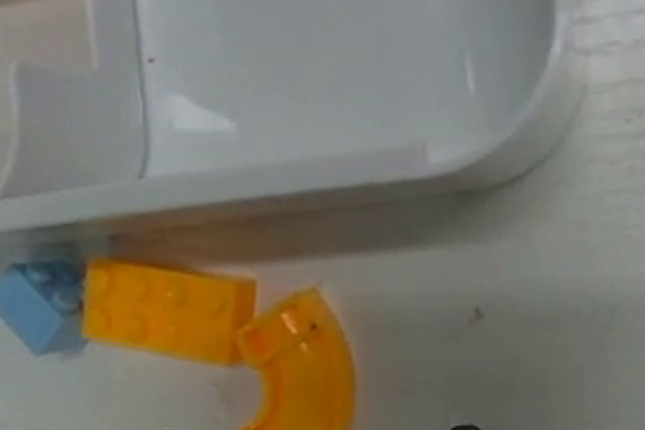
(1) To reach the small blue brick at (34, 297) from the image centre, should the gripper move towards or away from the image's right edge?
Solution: Away from
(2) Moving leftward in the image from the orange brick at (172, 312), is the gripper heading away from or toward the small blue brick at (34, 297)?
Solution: Toward
